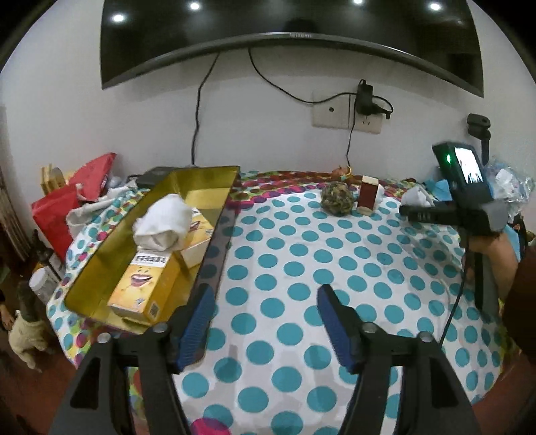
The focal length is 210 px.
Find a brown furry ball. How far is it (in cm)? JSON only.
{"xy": [337, 197], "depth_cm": 30.3}
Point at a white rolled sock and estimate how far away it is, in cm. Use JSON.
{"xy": [164, 223], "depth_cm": 19.7}
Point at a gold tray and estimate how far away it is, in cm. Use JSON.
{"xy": [204, 182], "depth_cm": 39.9}
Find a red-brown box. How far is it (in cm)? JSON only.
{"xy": [369, 192], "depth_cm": 29.9}
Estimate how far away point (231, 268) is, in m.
0.244
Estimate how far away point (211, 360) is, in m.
0.152
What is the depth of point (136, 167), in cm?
53.1
